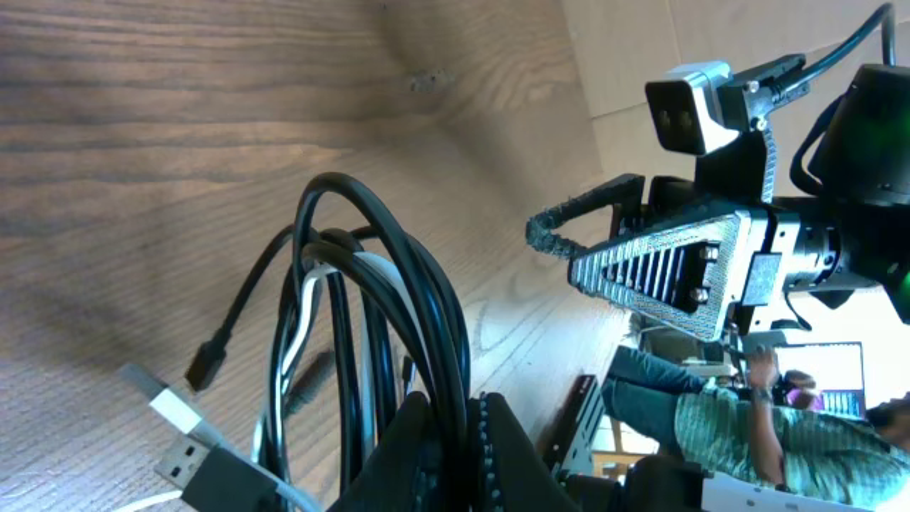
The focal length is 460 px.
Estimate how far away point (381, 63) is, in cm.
39.4
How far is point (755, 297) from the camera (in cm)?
21.7
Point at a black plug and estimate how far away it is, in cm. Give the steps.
Pixel: (206, 363)
Endpoints: (193, 388), (223, 331)
Size in pixels = √((223 − 193)² + (388 − 331)²) = 64 px
Physical size ≈ 3.2 cm
Depth = focal length × physical size ÷ size in pixels = 460 × 3.2 ÷ 64 = 23.0 cm
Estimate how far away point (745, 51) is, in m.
0.741
